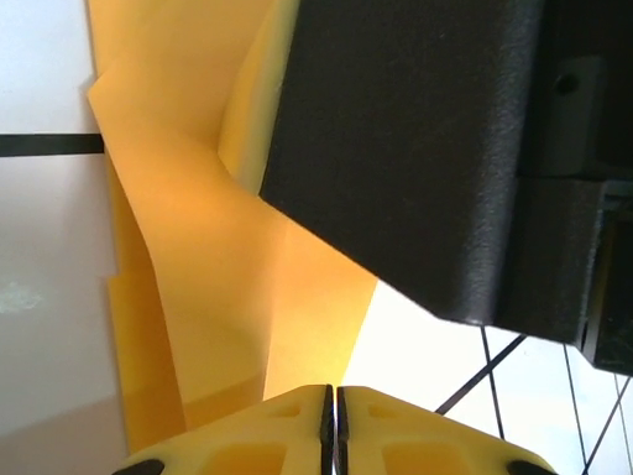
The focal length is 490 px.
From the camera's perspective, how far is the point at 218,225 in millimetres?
114

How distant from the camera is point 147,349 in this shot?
10.0 centimetres

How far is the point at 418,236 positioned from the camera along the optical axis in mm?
63

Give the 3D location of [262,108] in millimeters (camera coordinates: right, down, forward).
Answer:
(-9, -21, 80)

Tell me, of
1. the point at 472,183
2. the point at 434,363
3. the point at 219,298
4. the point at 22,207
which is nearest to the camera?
the point at 472,183

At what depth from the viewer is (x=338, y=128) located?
0.07 m

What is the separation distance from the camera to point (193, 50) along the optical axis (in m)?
0.11

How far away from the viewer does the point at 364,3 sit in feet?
0.23

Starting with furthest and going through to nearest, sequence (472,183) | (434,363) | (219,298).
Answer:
(434,363)
(219,298)
(472,183)

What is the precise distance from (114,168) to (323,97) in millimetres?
48

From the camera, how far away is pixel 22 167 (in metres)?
0.09

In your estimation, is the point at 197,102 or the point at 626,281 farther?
the point at 197,102

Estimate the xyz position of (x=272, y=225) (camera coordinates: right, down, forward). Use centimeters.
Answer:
(-1.1, -0.3, 12.6)

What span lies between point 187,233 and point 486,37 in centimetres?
7.3

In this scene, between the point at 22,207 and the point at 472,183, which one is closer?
the point at 472,183

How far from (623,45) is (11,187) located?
96 millimetres

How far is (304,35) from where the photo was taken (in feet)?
0.26

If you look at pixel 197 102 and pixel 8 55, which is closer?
pixel 8 55

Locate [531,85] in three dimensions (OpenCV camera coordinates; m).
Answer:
(0.028, -0.020, 0.064)

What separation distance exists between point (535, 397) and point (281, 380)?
0.17 meters

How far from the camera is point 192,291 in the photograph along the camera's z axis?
0.353 feet

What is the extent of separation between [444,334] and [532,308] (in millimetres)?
128
